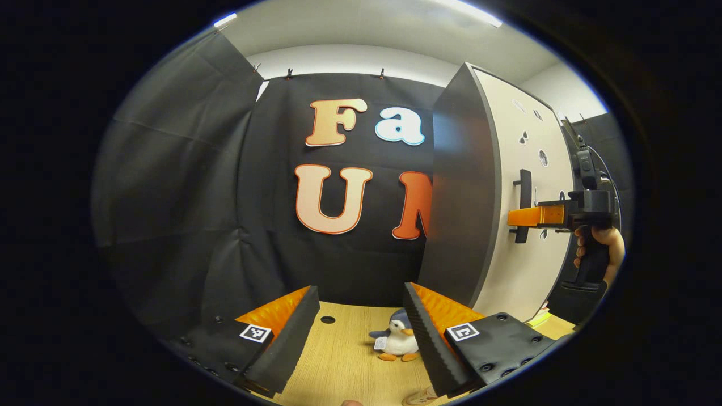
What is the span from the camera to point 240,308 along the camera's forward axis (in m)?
0.573

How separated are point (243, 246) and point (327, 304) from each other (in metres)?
0.485

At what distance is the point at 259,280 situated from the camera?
0.697 m

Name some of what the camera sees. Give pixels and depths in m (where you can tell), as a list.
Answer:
- cabinet (460, 203): 0.390 m
- small toy penguin (400, 341)
- wooden table (343, 362)
- dark door handle (524, 203)

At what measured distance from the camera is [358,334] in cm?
48.3

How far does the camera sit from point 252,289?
2.223 ft

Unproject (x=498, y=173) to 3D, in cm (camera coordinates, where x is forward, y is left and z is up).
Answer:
(25.9, -25.1, 6.2)

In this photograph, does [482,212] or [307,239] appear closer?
[482,212]

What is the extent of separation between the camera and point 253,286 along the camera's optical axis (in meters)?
0.681

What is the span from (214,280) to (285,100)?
102.4cm

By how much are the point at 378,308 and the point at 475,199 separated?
2.223 feet

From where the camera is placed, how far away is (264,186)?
729 mm

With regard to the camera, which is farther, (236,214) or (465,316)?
(236,214)

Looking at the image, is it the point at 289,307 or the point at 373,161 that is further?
the point at 373,161

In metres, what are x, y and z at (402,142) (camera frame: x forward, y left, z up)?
(0.747, -0.186, 0.306)

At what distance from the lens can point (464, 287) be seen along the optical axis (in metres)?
0.301

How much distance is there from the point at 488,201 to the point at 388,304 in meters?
0.686

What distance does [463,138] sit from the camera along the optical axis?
38.1 centimetres
